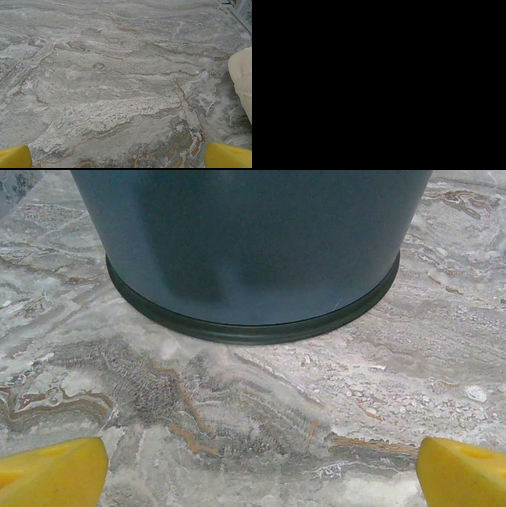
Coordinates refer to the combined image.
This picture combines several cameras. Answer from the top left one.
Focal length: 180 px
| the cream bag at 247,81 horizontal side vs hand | right |
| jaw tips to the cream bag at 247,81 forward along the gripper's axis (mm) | 80 |
